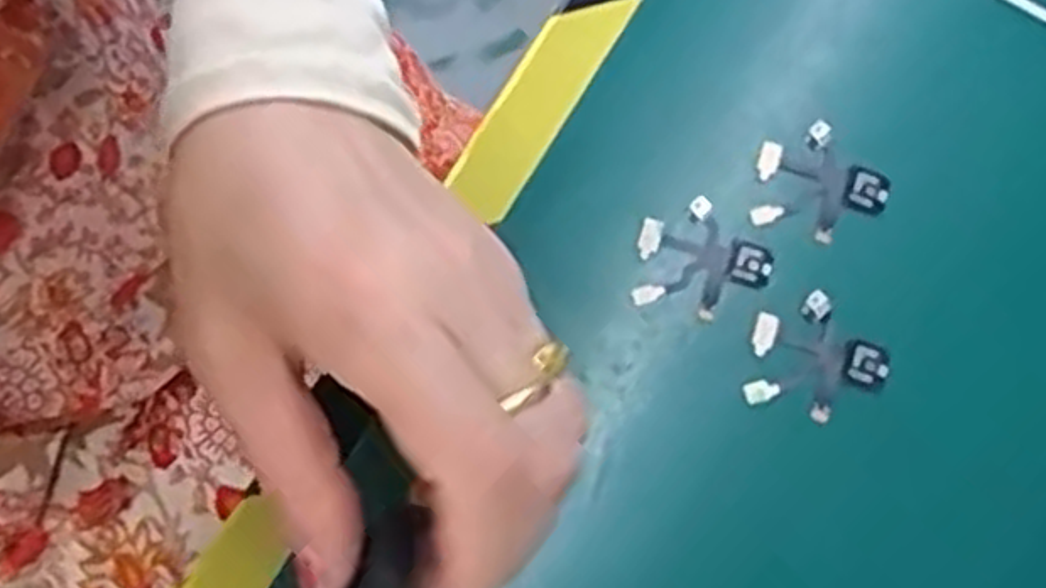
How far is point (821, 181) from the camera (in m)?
0.296
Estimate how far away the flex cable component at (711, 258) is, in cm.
29.2
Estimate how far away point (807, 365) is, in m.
0.283
